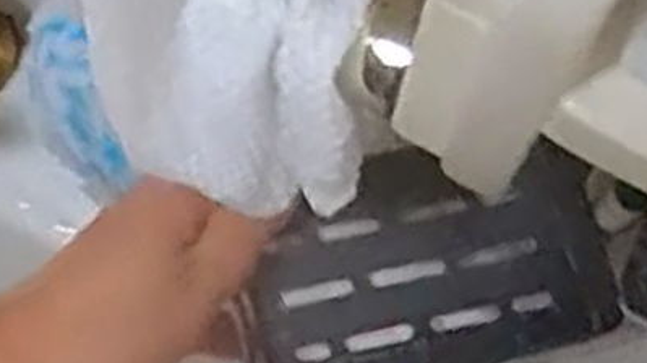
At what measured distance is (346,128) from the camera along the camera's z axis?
321 millimetres

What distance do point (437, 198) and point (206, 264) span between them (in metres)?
0.095

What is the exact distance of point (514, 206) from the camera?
1.531 feet

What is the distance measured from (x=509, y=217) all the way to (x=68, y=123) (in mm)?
177

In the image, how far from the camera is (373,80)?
0.320m

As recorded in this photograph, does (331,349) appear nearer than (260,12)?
No

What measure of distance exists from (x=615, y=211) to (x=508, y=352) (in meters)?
0.061

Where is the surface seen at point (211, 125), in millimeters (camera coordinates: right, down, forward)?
(-30, -15, 342)

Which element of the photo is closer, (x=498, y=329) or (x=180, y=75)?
(x=180, y=75)

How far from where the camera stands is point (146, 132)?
33.5 centimetres

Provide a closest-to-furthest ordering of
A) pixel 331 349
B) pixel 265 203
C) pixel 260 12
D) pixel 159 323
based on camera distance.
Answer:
pixel 260 12, pixel 265 203, pixel 159 323, pixel 331 349

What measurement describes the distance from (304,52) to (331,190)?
0.042 metres

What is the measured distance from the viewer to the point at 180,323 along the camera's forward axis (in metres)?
0.401

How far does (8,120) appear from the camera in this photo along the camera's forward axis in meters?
0.615

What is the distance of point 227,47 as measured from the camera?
0.324 metres

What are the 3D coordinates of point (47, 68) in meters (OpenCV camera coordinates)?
(-0.109, -0.045, 0.500)

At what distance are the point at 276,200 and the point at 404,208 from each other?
0.360 feet

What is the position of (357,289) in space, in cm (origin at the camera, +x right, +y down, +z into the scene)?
(1.2, 3.8, 44.8)

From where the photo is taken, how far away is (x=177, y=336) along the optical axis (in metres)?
0.401

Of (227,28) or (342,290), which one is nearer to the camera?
(227,28)

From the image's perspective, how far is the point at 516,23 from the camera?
0.216 metres

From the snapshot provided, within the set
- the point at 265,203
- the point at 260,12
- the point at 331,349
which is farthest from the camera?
the point at 331,349

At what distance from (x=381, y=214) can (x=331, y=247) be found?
0.072ft
